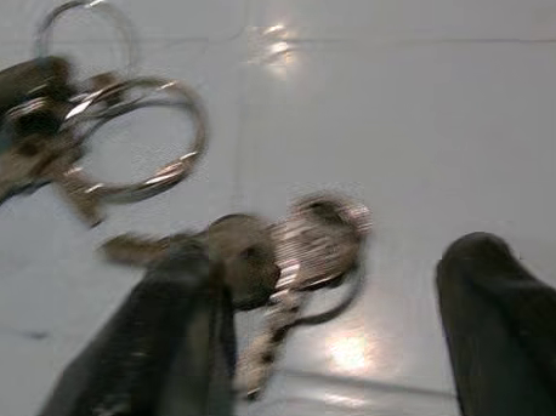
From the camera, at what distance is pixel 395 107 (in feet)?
0.443

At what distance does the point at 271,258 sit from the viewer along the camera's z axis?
0.110 metres

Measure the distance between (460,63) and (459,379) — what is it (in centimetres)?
9.2

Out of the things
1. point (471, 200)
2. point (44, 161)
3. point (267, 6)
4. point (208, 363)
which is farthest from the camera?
point (267, 6)

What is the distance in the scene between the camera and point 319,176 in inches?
4.88

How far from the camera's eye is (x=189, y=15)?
0.170 meters

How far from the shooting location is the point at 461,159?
0.122m

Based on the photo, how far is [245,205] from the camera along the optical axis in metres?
0.122

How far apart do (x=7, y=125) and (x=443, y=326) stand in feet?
0.398

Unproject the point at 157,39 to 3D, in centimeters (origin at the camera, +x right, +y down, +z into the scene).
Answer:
(-3.9, -5.5, 16.3)

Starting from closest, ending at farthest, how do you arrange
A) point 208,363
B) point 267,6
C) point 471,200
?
1. point 208,363
2. point 471,200
3. point 267,6

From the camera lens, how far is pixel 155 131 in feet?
0.460

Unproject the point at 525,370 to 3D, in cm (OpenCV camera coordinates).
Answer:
(3.4, 2.2, 6.6)

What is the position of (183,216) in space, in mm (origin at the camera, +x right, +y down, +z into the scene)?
(-23, 2, 122)

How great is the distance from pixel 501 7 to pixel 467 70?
0.102 ft

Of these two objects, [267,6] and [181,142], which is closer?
[181,142]

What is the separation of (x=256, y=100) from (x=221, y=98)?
0.034ft

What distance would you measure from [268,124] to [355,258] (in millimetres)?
48

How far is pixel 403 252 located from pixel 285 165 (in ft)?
0.124

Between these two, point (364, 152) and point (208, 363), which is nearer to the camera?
point (208, 363)

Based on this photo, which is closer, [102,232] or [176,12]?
[102,232]

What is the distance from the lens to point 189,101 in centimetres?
14.5

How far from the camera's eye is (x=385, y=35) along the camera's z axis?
153 mm
